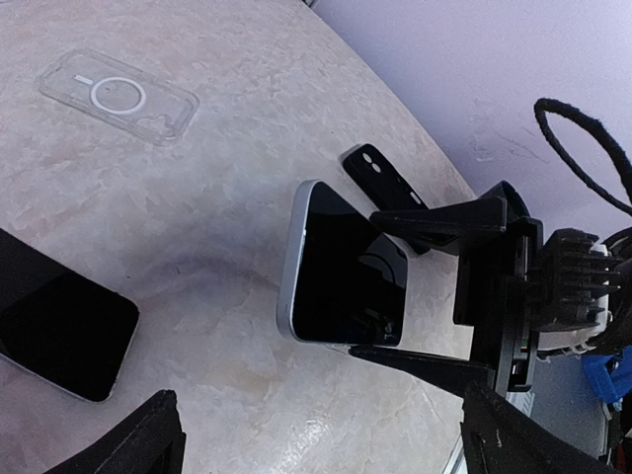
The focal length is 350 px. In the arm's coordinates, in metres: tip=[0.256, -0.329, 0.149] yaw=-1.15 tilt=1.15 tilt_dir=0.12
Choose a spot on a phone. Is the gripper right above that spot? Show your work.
Phone: pixel (336, 257)
Going straight down, the gripper lands at: (199, 425)
Gap right in the image ≈ 0.024 m
Gap up in the image ≈ 0.071 m
Image right, in the arm's axes = (cos(yaw), sin(yaw)) = (cos(-1.15), sin(-1.15)) = (0.408, -0.913)
Image up, in the arm's axes = (-sin(yaw), cos(yaw)) = (0.913, 0.408)
Move = gap right × image right + gap up × image up = 0.024 × (0.408, -0.913) + 0.071 × (0.913, 0.408) = (0.075, 0.007) m
Target = tip + move = (0.256, -0.329) + (0.075, 0.007) = (0.331, -0.322) m
Length of the move = √(0.075² + 0.007²) = 0.075 m
Lined up (within 0.02 m)? 0.075 ≥ 0.02, so no
